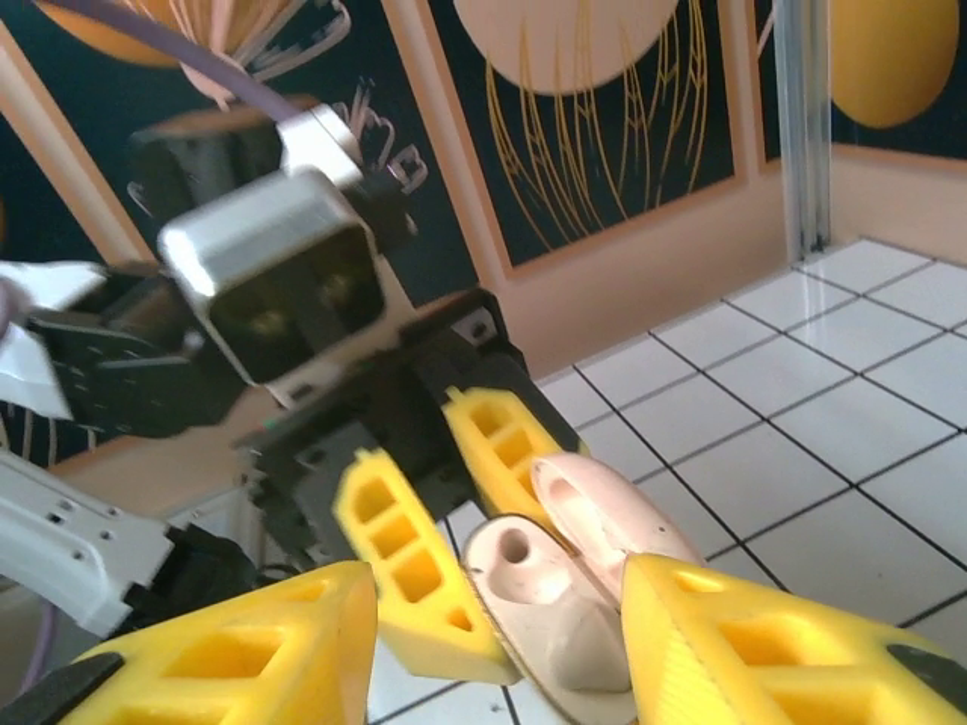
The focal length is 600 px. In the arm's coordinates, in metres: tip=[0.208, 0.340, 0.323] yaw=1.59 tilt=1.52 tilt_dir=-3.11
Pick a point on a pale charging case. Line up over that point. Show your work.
Pale charging case: at (549, 597)
Where the gripper would land: (551, 718)
Gap right in the picture: about 0.002 m
Gap up in the picture: about 0.023 m
Picture right, in the arm's axes = (cos(yaw), sin(yaw)) = (cos(1.59), sin(1.59)) = (-0.019, 1.000)
Picture up, in the arm's axes = (-sin(yaw), cos(yaw)) = (-1.000, -0.019)
Move = gap right * picture right + gap up * picture up = 0.002 * (-0.019, 1.000) + 0.023 * (-1.000, -0.019) = (-0.023, 0.002) m
Target = tip + move = (0.208, 0.340) + (-0.023, 0.002) = (0.185, 0.342) m
Distance to move = sqrt((-0.023)^2 + 0.002^2) = 0.023 m
Already lined up (within 0.02 m)? 0.023 >= 0.02, so no
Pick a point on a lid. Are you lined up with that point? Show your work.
Lid: at (596, 506)
Where the gripper would land: (551, 718)
Gap right in the picture: about 0.018 m
Gap up in the picture: about 0.030 m
Picture right, in the arm's axes = (cos(yaw), sin(yaw)) = (cos(1.59), sin(1.59)) = (-0.019, 1.000)
Picture up, in the arm's axes = (-sin(yaw), cos(yaw)) = (-1.000, -0.019)
Move = gap right * picture right + gap up * picture up = 0.018 * (-0.019, 1.000) + 0.030 * (-1.000, -0.019) = (-0.030, 0.017) m
Target = tip + move = (0.208, 0.340) + (-0.030, 0.017) = (0.178, 0.357) m
Distance to move = sqrt((-0.030)^2 + 0.017^2) = 0.034 m
Lined up (within 0.02 m)? 0.034 >= 0.02, so no
